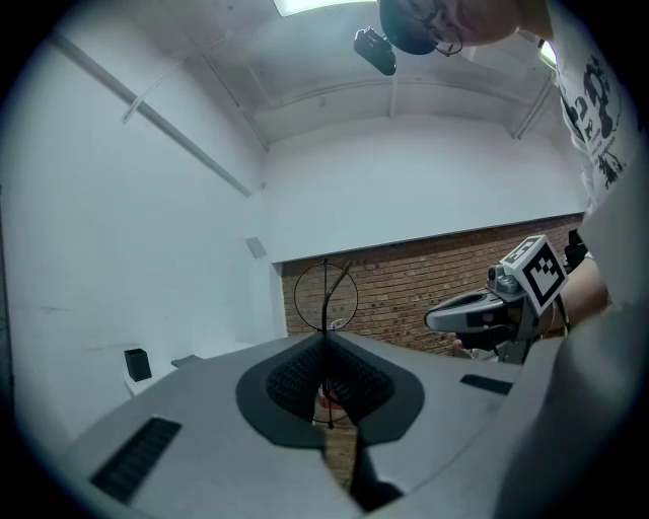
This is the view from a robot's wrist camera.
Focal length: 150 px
Q1. Distance of the surface at (427, 145) from the lens in feet?
A1. 4.5 ft

Q2. Which one is less deep in the scene, the surface at (217, 180) or the surface at (386, 319)?
A2. The surface at (217, 180)

Q3. Can you estimate how far the surface at (293, 264) is from the surface at (217, 180) in feet?
A3. 3.6 ft

Q4. The surface at (386, 319) and the surface at (253, 192): distance in feet?
A4. 6.2 ft

Q5. Which is at a greater distance from the camera, the surface at (293, 264) or the surface at (388, 194)?
A5. The surface at (293, 264)

Q6. Distance of the surface at (253, 192) from the lens in feet?
A6. 4.9 ft

Q7. What distance is the surface at (266, 307) from the camera at in feet?
A7. 4.5 ft

